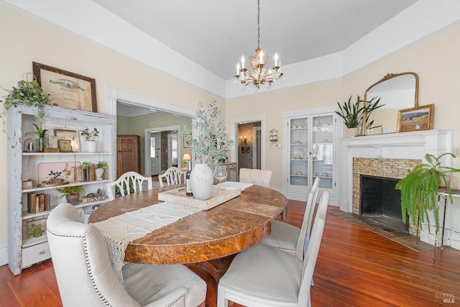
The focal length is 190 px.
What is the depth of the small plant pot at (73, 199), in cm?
230.3
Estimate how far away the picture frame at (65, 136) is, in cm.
240.6
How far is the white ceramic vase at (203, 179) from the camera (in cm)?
144.0
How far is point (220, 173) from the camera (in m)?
1.85
